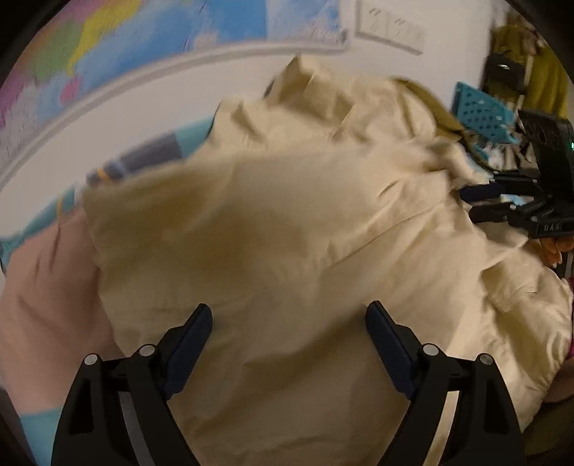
What depth does the camera see pixel (349, 411) at? A rough figure will do.
About 82 mm.

What depth does the camera see pixel (201, 383) at? A rough figure will do.
About 92 mm.

What depth does the camera see pixel (151, 106) at? A rough figure will do.
About 214 mm.

What depth does the camera see pixel (186, 355) at? A rough figure will do.
About 78 mm.

